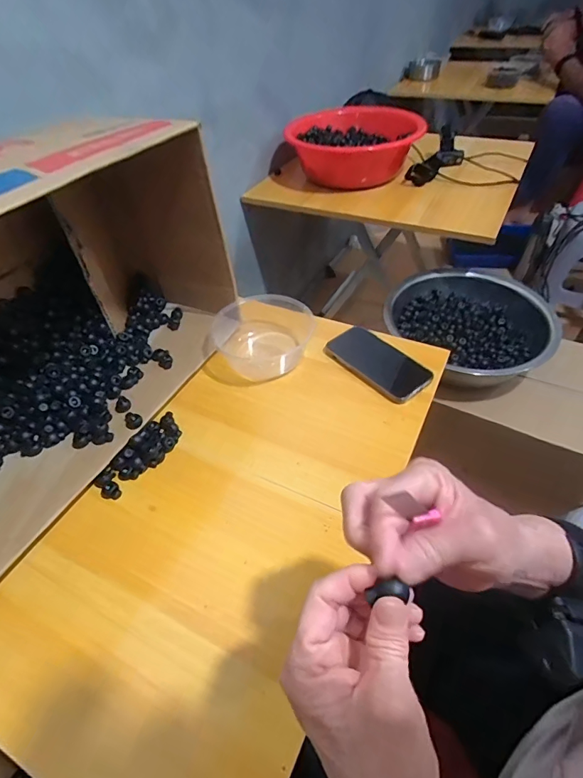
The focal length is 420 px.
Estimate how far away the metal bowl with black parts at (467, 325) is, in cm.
88.9
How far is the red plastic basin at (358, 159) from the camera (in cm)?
104.6
